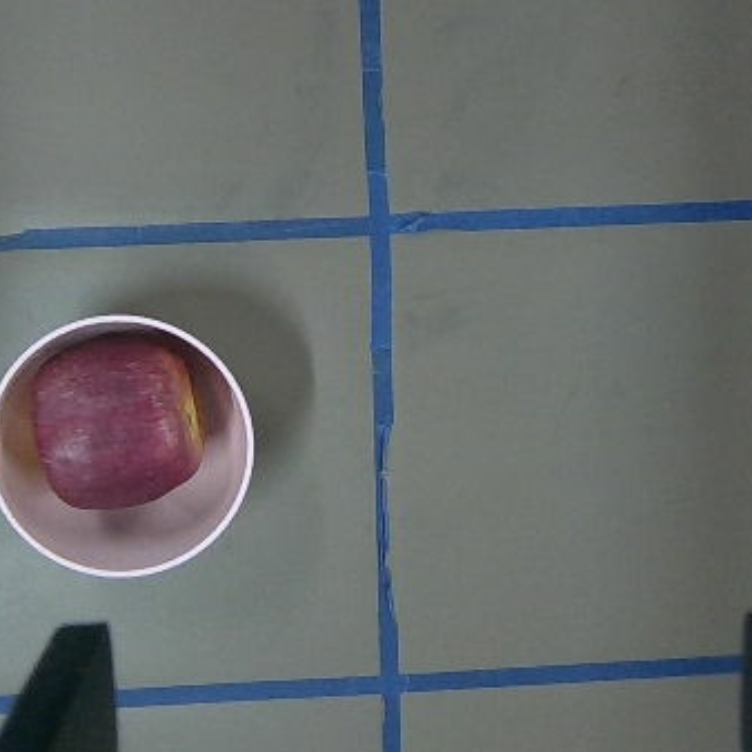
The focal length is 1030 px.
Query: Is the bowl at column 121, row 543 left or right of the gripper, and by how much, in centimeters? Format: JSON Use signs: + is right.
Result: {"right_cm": -11.9}
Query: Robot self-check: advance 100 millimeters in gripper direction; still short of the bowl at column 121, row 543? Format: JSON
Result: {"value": true}
